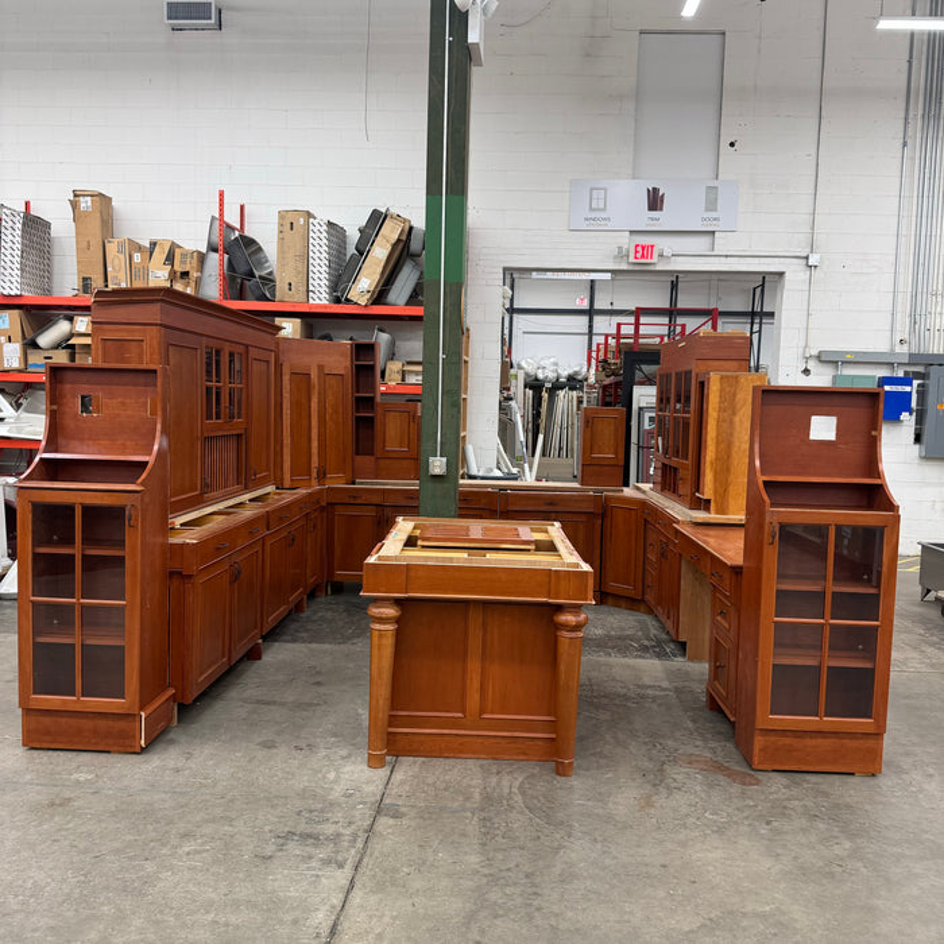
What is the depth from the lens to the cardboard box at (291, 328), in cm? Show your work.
Edges: (276, 324), (311, 324)
True span parallel to the image plane ≈ 35.6 cm
Span in pixels = 311 - 276 = 35 px
Focal length ≈ 800 px
Depth = focal length × true span / span in pixels = 800 × 35.6 / 35 = 813.7 cm
